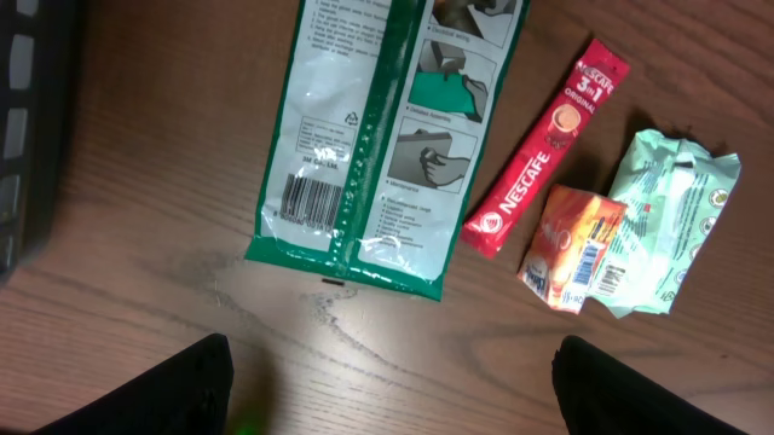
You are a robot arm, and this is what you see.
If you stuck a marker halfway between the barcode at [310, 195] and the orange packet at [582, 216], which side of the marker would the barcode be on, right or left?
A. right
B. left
B
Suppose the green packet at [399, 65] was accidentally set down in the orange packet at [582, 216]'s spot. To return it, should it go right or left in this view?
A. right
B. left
B
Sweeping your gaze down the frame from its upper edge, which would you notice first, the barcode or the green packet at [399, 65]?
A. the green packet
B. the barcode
A
